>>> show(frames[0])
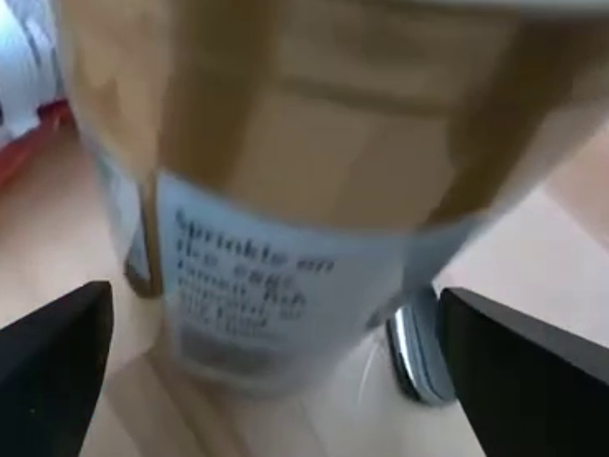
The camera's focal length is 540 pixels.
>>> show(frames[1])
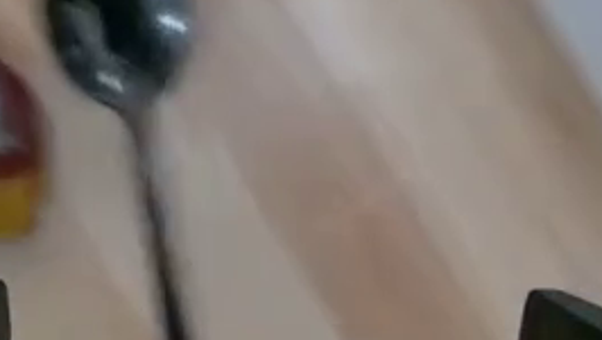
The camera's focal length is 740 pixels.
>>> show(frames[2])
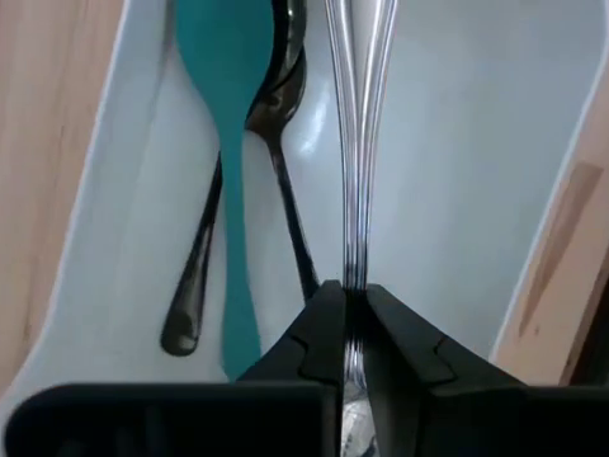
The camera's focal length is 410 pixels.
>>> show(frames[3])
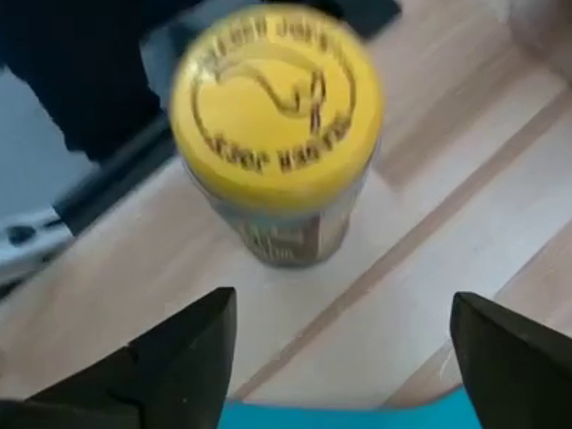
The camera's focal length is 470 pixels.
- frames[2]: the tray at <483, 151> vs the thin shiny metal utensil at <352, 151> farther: tray
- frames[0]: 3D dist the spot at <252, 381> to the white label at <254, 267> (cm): 5.2
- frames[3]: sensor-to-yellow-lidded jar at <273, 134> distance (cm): 10.2
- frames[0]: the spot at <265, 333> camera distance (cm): 7.7
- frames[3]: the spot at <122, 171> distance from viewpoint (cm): 21.8
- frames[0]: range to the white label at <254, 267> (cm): 6.1
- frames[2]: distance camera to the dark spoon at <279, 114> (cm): 17.6
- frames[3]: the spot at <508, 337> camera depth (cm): 7.8
